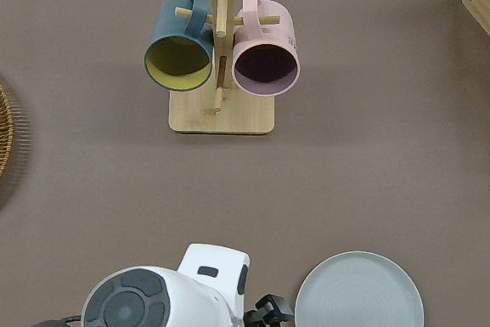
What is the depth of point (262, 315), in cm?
65.6
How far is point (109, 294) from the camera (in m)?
0.435
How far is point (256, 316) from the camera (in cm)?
65.2
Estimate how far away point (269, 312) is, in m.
0.647
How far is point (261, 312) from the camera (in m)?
0.651
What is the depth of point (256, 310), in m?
0.654
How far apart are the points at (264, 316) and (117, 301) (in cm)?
25.4
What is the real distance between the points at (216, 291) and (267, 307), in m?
0.111
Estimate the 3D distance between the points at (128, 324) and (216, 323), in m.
0.117
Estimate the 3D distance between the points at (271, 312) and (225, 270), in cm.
10.6
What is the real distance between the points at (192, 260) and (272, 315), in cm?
12.3
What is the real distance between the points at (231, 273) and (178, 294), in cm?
13.4
